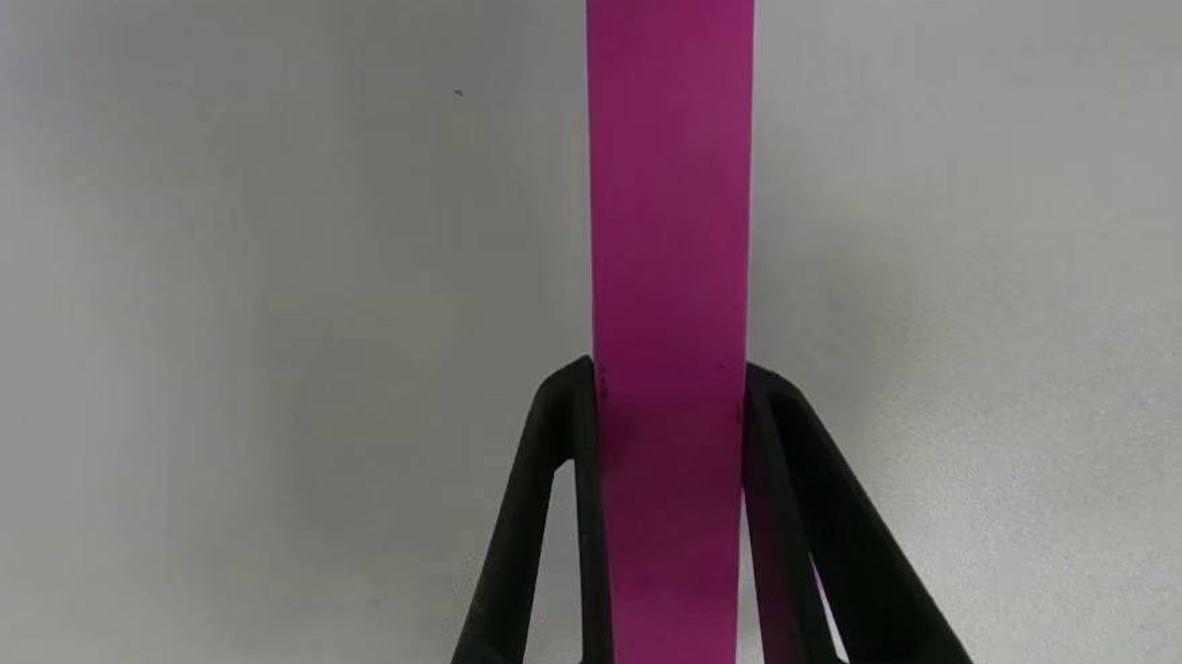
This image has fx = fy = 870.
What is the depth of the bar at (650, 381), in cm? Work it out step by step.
True size: about 2.0 cm
Edge pixels: (596, 381), (745, 381)
Apparent size = 745 - 596 = 149 px
Distance from the camera = focal length * true size / apparent size = 870 * 2.0 / 149 = 11.7 cm
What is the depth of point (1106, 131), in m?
0.138
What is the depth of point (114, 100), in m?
0.144
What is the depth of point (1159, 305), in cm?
14.4
